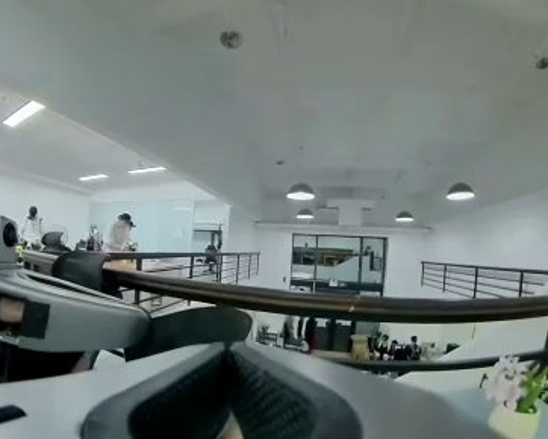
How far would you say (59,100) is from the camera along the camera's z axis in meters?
1.238

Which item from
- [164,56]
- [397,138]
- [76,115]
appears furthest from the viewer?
[397,138]

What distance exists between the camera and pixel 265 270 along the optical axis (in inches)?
286.95

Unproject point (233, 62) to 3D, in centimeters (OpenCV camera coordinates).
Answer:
(-43.3, -197.0, 252.4)

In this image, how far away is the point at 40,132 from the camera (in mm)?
3035

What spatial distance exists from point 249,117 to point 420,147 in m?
3.285

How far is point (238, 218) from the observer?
6.108m

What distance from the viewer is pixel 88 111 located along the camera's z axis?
1518 mm

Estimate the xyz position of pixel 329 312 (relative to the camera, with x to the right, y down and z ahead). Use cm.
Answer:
(18.5, 29.7, 70.7)

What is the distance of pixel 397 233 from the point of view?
6621 mm

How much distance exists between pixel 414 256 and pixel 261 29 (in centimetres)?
667.5

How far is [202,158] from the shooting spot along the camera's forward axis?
132.85 inches

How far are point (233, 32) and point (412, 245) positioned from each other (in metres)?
6.846

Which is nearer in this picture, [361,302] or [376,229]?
[361,302]

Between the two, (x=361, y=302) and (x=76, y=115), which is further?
(x=76, y=115)

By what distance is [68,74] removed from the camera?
1238 mm

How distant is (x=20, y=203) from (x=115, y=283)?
602.2 centimetres

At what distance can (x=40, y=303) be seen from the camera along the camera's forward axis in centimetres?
6.5

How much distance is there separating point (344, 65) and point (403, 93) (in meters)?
1.017

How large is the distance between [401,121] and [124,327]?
4419 millimetres

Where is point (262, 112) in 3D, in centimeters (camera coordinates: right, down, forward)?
(-14.2, -168.8, 344.8)

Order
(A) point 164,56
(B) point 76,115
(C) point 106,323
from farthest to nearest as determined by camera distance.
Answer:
(A) point 164,56 → (B) point 76,115 → (C) point 106,323

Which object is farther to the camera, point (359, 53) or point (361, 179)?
point (361, 179)
